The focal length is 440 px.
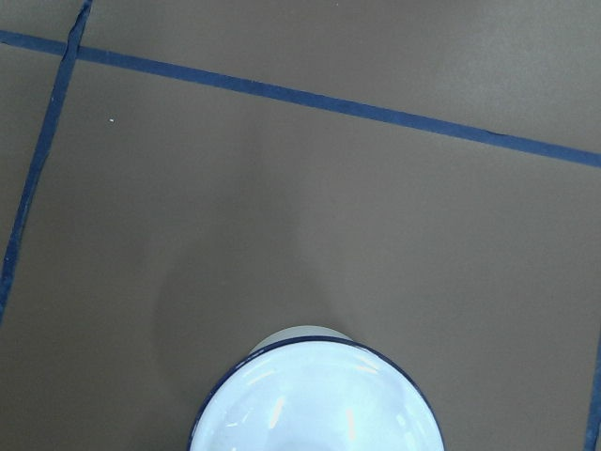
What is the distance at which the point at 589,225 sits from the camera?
300 millimetres

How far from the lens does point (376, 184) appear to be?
0.300m

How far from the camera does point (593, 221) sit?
0.984ft

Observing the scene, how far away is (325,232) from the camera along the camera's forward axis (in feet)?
0.970

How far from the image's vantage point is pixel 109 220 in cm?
29.4

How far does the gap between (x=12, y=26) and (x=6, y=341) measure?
0.716ft

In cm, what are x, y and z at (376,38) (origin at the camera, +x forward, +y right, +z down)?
(31.0, 5.4, -13.5)

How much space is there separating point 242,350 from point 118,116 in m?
0.181

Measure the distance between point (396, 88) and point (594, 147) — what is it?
145mm

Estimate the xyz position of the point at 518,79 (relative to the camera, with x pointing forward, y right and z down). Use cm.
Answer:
(30.9, 15.5, -10.5)

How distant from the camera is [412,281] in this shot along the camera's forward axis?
11.55 inches

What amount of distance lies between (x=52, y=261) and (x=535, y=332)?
12.86 inches

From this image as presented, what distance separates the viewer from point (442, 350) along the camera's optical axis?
0.950ft

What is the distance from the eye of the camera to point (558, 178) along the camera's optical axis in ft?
0.992

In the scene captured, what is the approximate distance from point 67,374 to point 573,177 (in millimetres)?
367

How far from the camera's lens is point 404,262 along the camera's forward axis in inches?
11.60

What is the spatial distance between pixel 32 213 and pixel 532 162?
34.5 centimetres

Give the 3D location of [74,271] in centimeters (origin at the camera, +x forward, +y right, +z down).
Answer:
(29.0, -15.0, 2.9)
